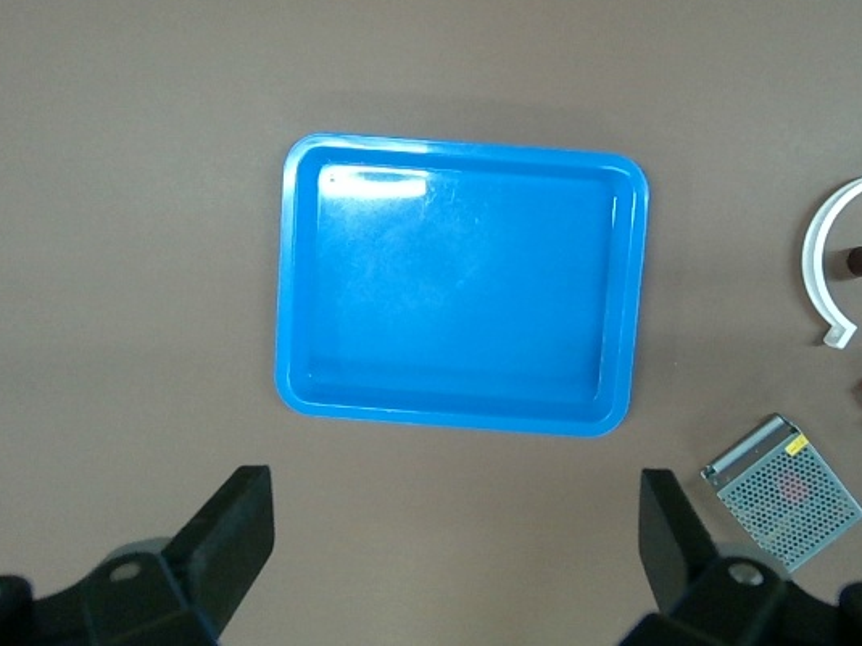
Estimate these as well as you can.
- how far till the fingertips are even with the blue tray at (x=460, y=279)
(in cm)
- 44.5 centimeters
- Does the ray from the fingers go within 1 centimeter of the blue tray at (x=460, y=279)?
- no
